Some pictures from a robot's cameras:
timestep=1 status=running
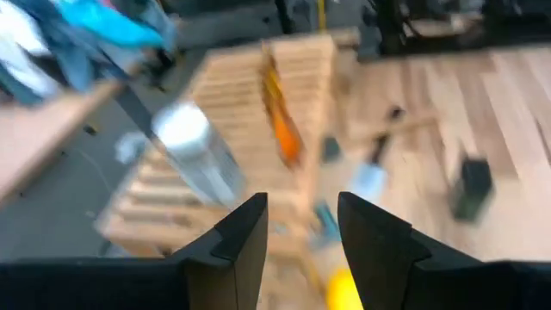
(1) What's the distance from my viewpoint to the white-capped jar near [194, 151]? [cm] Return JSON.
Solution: {"answer_cm": 24.8}
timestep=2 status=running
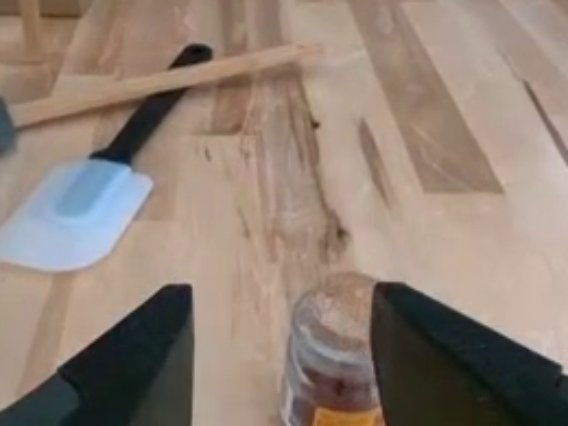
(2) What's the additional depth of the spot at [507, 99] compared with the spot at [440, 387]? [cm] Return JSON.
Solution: {"answer_cm": 39.0}
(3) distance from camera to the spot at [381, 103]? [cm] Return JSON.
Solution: {"answer_cm": 45.9}
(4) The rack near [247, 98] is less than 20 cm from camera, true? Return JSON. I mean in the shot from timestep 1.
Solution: {"answer": false}
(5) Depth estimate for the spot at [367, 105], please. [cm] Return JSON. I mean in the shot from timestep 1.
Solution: {"answer_cm": 59.7}
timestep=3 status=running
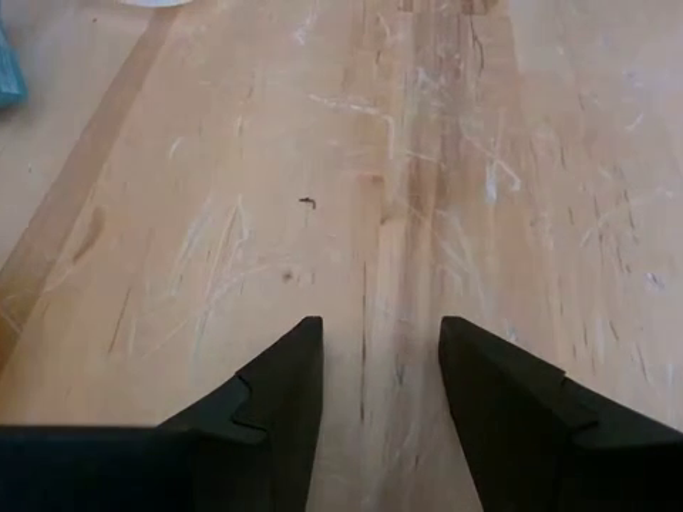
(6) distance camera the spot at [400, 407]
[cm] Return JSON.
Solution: {"answer_cm": 10.3}
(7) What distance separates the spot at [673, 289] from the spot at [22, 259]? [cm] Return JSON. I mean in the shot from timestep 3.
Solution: {"answer_cm": 17.2}
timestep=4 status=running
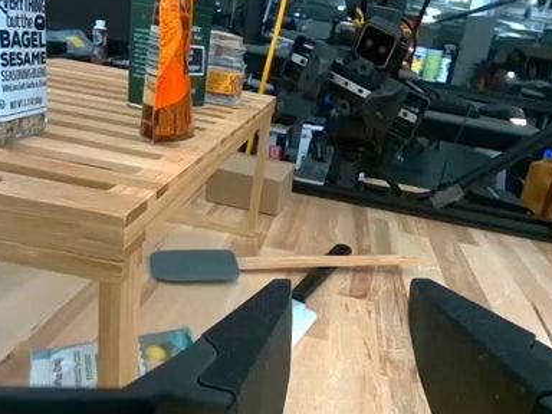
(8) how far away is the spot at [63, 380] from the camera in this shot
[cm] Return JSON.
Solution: {"answer_cm": 29.0}
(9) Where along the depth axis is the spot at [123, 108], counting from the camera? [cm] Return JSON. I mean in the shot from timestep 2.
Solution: {"answer_cm": 43.3}
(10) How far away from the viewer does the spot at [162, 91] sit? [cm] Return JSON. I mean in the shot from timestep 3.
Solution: {"answer_cm": 15.8}
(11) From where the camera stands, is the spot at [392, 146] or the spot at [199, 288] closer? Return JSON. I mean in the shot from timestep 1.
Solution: {"answer": "spot at [199, 288]"}
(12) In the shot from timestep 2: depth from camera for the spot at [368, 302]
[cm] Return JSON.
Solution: {"answer_cm": 23.7}
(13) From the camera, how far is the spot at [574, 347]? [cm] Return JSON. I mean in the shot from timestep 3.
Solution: {"answer_cm": 11.0}
